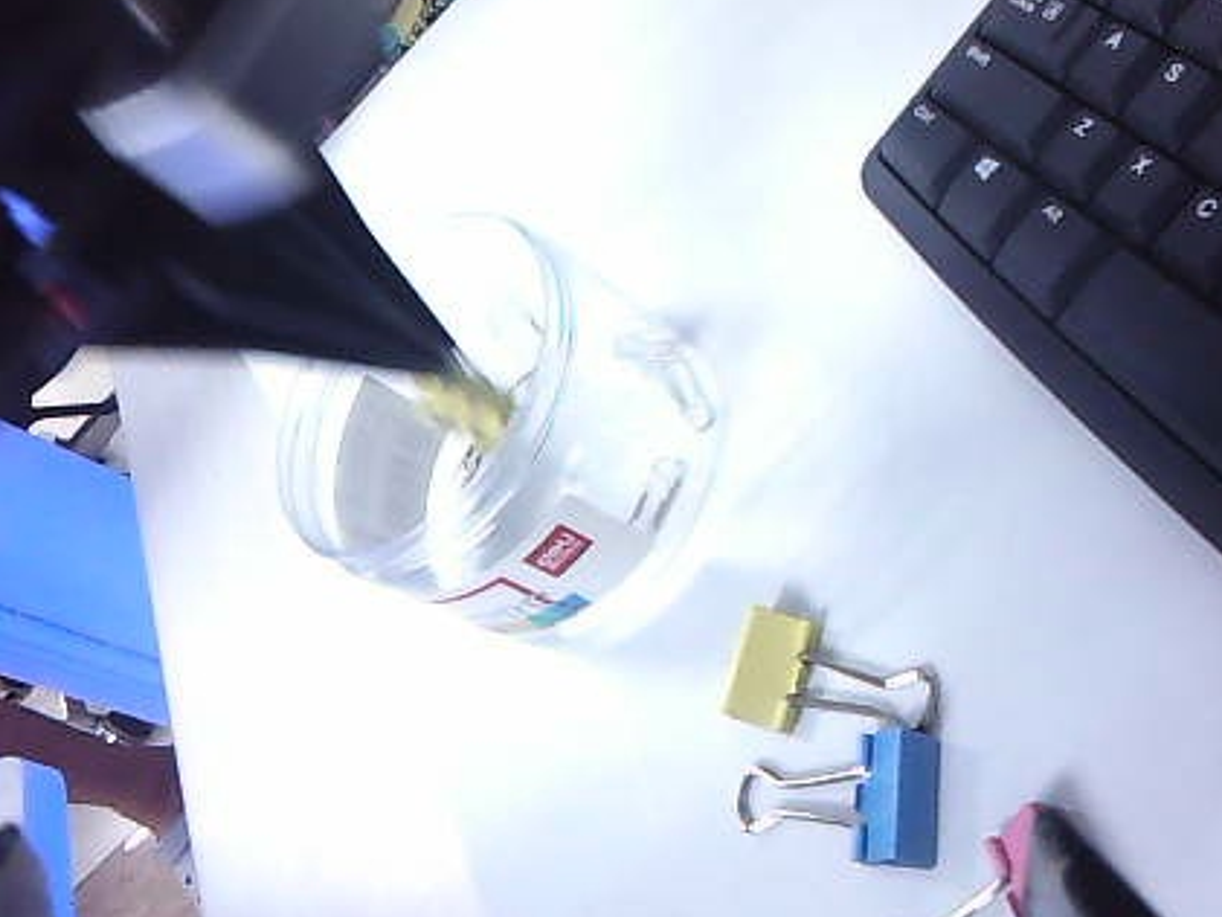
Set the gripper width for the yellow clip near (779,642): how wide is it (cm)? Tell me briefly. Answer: The estimated width of the yellow clip near (779,642) is 1.7 cm.
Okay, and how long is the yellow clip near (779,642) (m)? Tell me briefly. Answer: The true length of the yellow clip near (779,642), not its pixel size, is 0.026 m.
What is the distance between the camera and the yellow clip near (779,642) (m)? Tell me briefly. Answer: In this image, the depth of the yellow clip near (779,642) is roughly 0.304 m.
